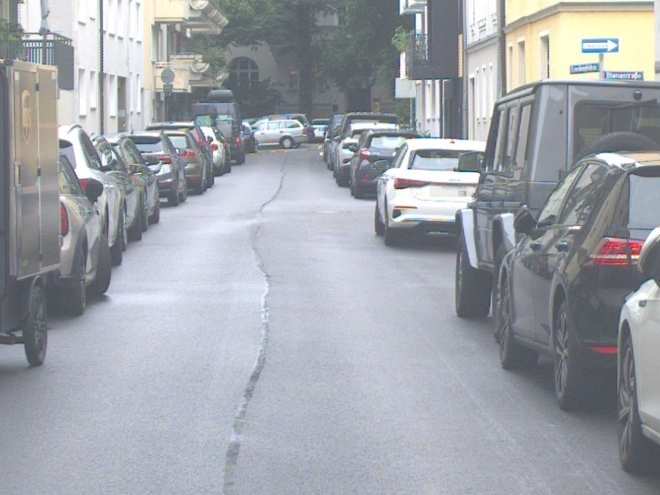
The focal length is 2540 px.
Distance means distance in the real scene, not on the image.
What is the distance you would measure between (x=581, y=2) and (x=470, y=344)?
33.7 m

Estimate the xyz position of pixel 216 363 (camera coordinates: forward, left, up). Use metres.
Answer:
(16.75, 0.75, -0.76)

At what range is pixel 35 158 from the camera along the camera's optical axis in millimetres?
15817

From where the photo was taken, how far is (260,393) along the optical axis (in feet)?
48.8

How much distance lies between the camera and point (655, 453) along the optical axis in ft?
37.7

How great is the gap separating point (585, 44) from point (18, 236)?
3697 cm

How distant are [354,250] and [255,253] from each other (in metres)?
1.43

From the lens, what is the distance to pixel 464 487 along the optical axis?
11085 millimetres

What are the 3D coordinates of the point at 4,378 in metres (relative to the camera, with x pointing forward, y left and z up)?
(14.88, 1.91, -0.76)

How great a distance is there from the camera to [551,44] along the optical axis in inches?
2275

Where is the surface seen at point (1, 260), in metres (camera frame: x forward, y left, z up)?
(15.93, 2.06, -0.08)

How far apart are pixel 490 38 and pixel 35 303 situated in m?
61.7

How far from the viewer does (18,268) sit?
52.2 ft

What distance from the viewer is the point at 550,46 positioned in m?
60.5

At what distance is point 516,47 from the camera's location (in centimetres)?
6912

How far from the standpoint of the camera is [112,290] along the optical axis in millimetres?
23804

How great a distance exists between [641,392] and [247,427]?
222 cm
